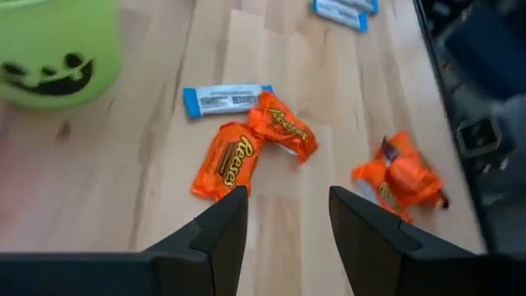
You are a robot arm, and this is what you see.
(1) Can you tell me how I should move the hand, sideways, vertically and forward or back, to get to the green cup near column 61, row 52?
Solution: left by 142 millimeters, up by 57 millimeters and forward by 84 millimeters
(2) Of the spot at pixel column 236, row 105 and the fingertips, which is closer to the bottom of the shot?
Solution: the fingertips
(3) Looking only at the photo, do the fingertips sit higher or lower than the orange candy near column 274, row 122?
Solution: lower
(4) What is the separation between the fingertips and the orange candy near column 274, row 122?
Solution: 160 millimeters
